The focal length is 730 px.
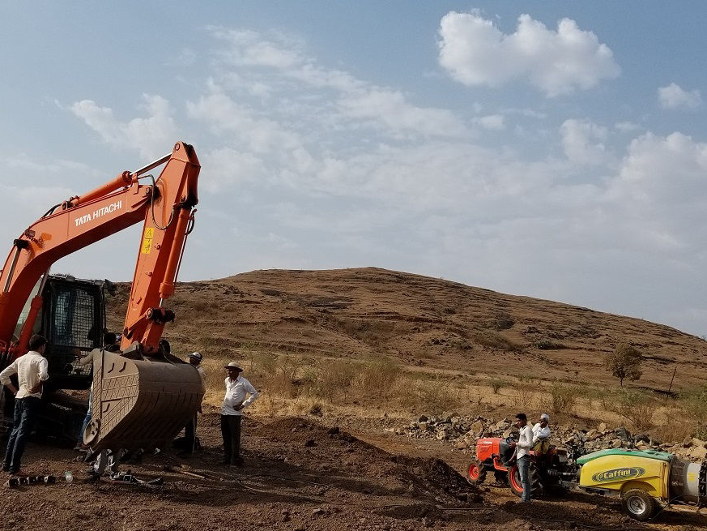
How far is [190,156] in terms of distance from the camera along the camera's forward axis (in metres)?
8.98

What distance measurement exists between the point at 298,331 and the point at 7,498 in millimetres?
36512

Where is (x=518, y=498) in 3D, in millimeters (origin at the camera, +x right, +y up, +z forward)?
(2718, -3829, 12037)

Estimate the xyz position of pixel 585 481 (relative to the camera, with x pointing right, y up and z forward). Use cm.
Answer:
(368, -343, 1160)

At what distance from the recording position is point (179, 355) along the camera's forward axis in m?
29.5

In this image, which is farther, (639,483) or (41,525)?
(639,483)

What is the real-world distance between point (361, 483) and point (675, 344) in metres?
62.7

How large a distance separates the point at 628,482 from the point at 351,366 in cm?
1463

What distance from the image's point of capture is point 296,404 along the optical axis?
21.3m

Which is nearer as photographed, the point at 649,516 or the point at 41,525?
the point at 41,525

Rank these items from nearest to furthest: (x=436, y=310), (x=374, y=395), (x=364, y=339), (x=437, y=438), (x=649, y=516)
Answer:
(x=649, y=516)
(x=437, y=438)
(x=374, y=395)
(x=364, y=339)
(x=436, y=310)

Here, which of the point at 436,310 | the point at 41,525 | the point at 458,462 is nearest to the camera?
the point at 41,525

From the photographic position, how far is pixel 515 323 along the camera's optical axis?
6192 centimetres

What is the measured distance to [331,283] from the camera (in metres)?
68.0

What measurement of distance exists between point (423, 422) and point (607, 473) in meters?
8.38

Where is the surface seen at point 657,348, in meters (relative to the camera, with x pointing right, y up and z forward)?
(25.60, -6.98, 61.86)

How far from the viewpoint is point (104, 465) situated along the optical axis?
28.0 feet

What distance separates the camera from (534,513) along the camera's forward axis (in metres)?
10.6

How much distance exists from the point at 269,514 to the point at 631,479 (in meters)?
6.29

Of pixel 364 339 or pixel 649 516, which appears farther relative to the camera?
pixel 364 339

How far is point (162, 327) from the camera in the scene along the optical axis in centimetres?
861

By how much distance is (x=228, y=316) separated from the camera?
4510 centimetres

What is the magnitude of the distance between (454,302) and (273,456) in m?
56.9
